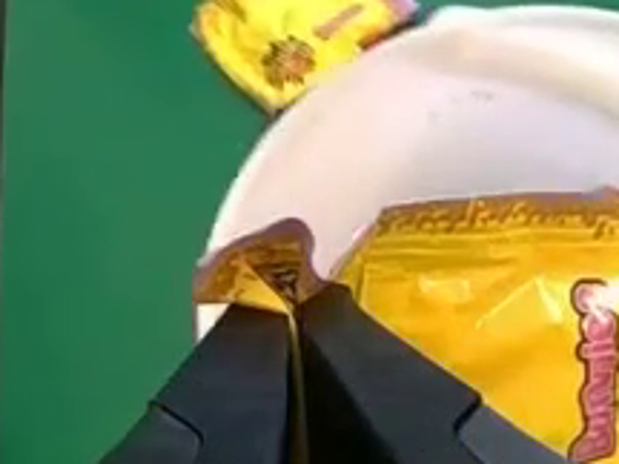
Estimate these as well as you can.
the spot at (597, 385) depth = 117 millimeters
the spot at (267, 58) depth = 393 millimeters
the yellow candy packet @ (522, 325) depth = 115 millimeters
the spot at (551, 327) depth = 116 millimeters
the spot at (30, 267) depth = 389 millimeters
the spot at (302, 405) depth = 91 millimeters
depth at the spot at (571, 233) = 117 millimeters
